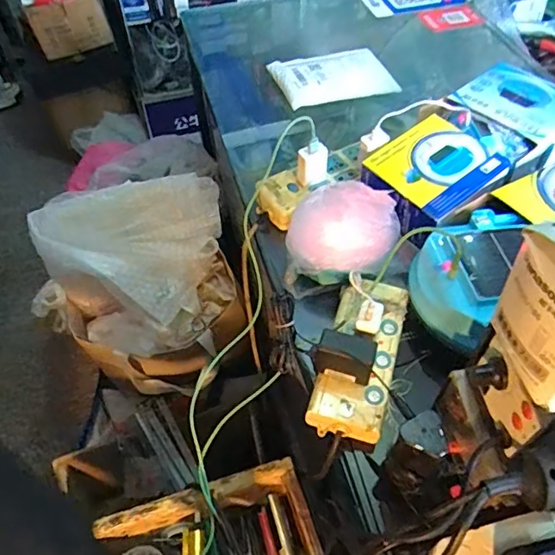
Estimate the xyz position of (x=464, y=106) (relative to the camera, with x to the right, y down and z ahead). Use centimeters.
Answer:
(25.5, -23.3, 69.9)

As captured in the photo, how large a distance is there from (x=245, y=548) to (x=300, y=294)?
11.81 inches

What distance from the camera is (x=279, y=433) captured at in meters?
0.987

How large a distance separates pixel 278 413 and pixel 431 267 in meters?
0.552

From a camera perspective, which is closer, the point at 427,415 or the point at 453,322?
the point at 427,415

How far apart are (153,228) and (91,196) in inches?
4.31

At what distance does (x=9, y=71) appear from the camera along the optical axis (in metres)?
2.064

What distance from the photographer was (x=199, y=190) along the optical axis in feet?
2.395

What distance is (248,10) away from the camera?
7.857 feet

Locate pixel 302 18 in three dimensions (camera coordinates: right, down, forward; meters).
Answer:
(0.121, -1.230, 2.433)

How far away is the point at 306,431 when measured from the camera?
0.979m

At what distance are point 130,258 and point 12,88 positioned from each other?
1837 mm

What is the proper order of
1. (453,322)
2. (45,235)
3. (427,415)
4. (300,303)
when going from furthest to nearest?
(45,235) → (300,303) → (453,322) → (427,415)

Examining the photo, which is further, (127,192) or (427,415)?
(127,192)

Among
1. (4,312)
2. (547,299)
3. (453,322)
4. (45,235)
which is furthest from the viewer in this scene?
(4,312)

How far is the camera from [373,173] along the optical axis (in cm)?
64.0

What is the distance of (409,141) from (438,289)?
228 millimetres

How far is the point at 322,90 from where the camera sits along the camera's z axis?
0.857m

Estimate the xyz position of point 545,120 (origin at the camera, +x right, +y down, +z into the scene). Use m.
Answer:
(0.358, -0.210, 0.682)

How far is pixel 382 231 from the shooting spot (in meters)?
0.576

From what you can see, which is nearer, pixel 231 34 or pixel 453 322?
pixel 453 322

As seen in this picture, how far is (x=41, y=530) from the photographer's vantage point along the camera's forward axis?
1.325ft

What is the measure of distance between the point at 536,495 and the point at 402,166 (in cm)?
44.3
